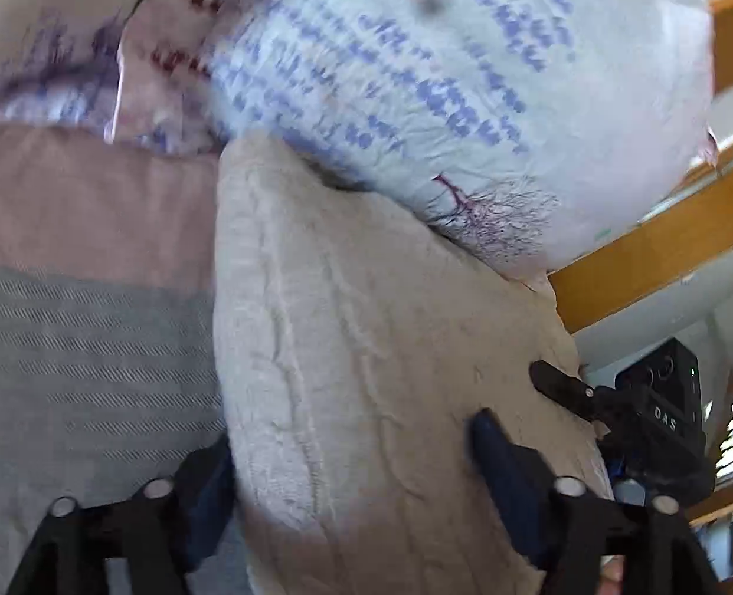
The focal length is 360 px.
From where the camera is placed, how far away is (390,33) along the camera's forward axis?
0.426 feet

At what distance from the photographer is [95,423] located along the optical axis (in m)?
0.074

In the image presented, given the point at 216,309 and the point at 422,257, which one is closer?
the point at 216,309

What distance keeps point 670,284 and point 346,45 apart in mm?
1470

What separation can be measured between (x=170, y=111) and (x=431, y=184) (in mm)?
150

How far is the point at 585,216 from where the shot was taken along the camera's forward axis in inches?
9.40

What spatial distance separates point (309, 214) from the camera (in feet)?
0.440

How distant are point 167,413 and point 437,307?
0.119 metres

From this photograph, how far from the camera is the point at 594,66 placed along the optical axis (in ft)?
0.453

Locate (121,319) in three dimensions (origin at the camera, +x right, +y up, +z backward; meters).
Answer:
(-0.075, -0.005, -0.093)

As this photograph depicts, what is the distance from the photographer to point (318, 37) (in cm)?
12.8

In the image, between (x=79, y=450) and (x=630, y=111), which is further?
(x=630, y=111)

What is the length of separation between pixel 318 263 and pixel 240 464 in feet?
0.221

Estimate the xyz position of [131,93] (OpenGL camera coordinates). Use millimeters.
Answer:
(-95, 86, -107)

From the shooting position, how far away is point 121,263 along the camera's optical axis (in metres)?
0.100

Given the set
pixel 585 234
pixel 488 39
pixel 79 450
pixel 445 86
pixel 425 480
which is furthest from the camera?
pixel 585 234

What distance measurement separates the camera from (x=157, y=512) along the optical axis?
5.9 cm

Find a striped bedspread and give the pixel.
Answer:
[43,341]
